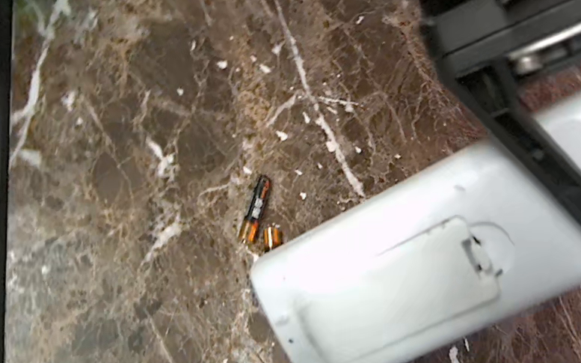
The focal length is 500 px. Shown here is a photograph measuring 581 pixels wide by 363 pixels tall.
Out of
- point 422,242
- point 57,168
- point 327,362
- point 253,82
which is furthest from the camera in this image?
point 253,82

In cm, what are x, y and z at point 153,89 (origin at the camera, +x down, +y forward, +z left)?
(-6.2, 37.8, 9.1)

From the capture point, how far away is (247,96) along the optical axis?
0.384 meters

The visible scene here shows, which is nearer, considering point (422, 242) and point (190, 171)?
point (422, 242)

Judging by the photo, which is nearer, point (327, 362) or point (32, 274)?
point (327, 362)

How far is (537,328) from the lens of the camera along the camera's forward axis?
0.341m

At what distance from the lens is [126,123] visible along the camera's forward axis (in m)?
0.367

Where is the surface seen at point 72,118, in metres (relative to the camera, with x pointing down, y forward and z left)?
(-0.041, 0.365, 0.136)

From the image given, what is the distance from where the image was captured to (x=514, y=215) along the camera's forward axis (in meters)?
0.134

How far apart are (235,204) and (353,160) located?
0.088m

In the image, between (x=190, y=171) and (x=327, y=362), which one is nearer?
(x=327, y=362)

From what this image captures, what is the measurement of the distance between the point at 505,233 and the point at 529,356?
244mm

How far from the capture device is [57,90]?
371 millimetres

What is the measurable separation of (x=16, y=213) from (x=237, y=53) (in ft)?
0.550

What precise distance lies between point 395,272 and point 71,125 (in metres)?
0.279

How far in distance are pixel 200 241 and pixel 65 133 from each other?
109mm

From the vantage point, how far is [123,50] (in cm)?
38.7

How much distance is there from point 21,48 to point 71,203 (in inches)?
4.46

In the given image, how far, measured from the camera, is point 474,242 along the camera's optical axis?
0.139 meters

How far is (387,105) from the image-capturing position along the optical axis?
394mm

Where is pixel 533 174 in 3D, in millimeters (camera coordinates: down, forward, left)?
(-1, 120, -63)

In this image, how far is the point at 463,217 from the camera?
5.48 inches

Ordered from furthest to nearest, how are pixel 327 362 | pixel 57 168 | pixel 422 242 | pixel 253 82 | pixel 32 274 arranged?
pixel 253 82, pixel 57 168, pixel 32 274, pixel 327 362, pixel 422 242
